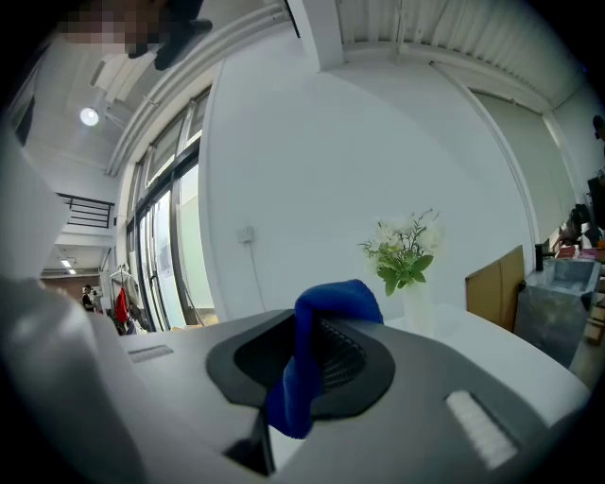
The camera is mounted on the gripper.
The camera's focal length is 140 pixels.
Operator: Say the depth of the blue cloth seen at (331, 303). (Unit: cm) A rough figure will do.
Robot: 9 cm
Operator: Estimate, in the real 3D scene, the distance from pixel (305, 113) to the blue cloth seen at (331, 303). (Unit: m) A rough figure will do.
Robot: 1.01 m
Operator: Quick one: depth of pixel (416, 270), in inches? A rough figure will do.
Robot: 8 in
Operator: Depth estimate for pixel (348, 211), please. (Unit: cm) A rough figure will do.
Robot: 63 cm
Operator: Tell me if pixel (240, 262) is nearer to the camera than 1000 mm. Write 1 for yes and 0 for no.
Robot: 1
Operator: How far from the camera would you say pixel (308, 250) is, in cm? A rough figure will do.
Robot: 67 cm
